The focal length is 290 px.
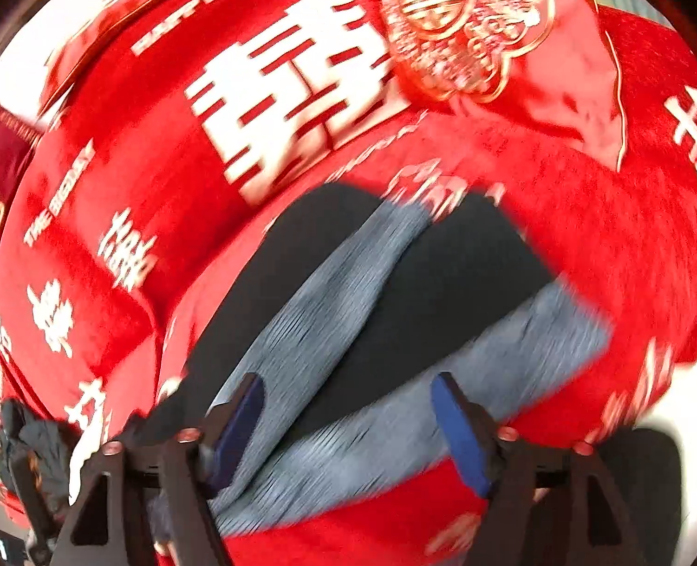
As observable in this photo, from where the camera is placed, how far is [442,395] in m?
0.099

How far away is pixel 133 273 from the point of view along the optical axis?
435mm

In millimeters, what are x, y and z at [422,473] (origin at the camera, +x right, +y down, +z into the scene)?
(43, 110, 135)

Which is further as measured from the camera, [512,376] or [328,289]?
[328,289]

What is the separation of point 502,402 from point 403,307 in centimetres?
8.9

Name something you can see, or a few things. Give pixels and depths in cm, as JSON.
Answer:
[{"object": "red blanket", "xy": [145, 182], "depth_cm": 38.8}, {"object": "pants", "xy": [456, 284], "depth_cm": 17.9}]

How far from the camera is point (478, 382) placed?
0.141 metres

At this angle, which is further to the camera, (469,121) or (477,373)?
(469,121)

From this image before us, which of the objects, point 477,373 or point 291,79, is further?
point 291,79

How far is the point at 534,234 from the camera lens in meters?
0.170

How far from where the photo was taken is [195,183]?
409 mm

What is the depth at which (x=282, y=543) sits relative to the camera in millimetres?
139

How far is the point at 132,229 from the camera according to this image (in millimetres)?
410

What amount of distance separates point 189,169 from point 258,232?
6.81 inches

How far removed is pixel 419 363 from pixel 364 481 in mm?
81

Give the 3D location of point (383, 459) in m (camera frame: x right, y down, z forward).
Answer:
(0.020, 0.102, 0.142)

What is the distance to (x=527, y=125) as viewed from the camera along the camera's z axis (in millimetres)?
227

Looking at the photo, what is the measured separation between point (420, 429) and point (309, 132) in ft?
1.483
